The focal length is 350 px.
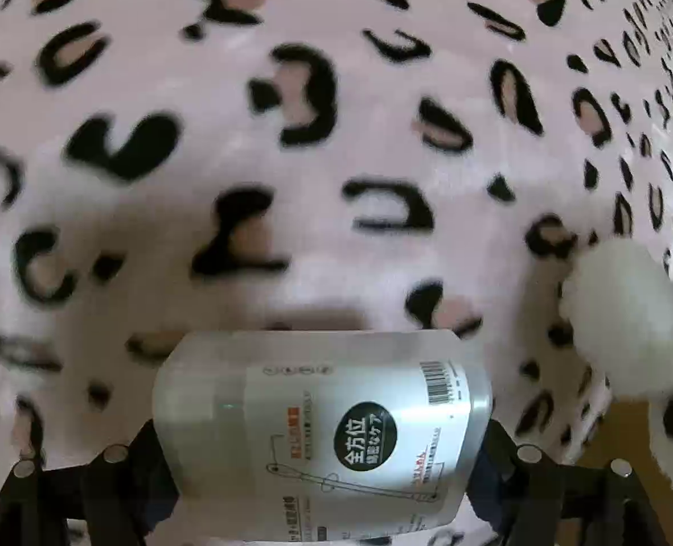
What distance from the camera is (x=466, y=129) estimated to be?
0.431ft

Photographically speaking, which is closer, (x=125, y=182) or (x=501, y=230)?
(x=125, y=182)

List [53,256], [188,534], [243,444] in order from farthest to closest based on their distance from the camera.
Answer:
[188,534]
[53,256]
[243,444]

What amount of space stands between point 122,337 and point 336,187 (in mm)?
102

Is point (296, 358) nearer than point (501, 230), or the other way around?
point (296, 358)

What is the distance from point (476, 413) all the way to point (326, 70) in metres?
0.123

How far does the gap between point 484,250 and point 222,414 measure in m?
0.122

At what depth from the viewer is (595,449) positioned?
0.189 m

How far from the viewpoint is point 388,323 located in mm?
142

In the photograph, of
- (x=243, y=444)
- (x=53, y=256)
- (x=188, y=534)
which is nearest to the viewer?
(x=243, y=444)

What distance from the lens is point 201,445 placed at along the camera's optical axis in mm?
74

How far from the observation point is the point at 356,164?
0.126m

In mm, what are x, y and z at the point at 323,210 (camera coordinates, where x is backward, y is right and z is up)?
(-128, -5, 23)

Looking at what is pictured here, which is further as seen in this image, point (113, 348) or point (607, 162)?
point (607, 162)

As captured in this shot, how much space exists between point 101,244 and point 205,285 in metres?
0.044

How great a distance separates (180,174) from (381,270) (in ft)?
0.274

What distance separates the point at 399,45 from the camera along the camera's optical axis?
12.0 cm

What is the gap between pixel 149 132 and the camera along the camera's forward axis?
103 millimetres

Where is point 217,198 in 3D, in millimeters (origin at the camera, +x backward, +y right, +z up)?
(-117, -42, 27)

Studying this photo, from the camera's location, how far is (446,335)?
97 mm

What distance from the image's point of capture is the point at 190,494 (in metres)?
0.078

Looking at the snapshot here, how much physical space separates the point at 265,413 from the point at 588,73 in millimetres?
239

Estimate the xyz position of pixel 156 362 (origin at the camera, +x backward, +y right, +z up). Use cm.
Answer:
(-12.3, -7.2, -3.6)
